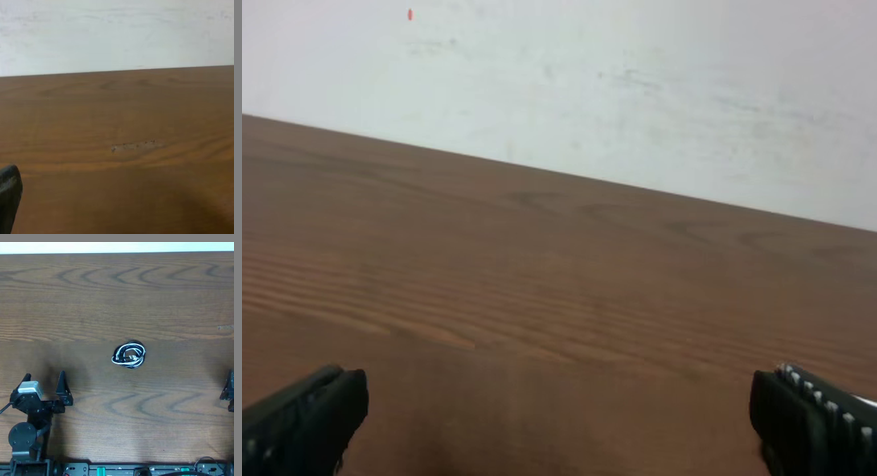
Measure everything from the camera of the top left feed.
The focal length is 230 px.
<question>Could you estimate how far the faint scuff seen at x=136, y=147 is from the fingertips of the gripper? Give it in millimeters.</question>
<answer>About 262 mm.</answer>
